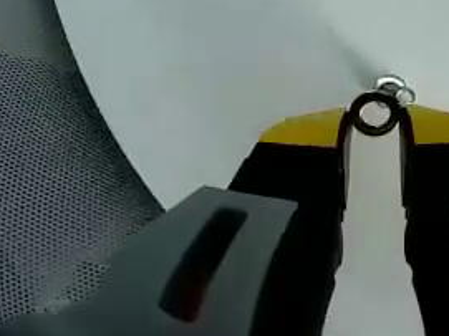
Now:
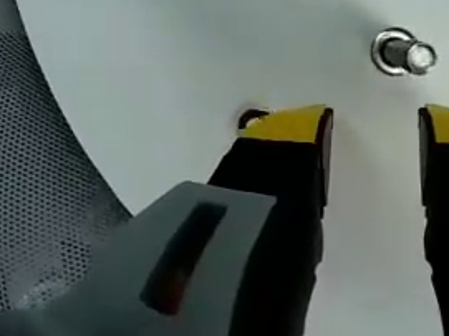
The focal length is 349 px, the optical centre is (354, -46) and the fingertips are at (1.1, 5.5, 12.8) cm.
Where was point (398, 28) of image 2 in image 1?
[393, 75]
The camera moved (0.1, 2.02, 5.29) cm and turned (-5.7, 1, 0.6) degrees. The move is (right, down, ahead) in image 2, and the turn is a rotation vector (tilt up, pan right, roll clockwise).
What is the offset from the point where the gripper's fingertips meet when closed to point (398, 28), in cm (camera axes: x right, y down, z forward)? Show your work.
Match in image 1: (393, 75)
Lens distortion: too large to triangulate
Depth: about 16.1 cm
Right of the camera = (x - centre x) * depth / focal length = (398 - 354) * 16.1 / 349 = 2.0 cm
Down from the camera = (y - centre y) * depth / focal length = (28 - (-46)) * 16.1 / 349 = 3.4 cm
Offset = (right, down, depth) - fingertips = (2.0, 3.4, 16.1) - (1.1, 5.5, 12.8) = (0.9, -2.1, 3.3) cm
Is that point where the fingertips would close? no
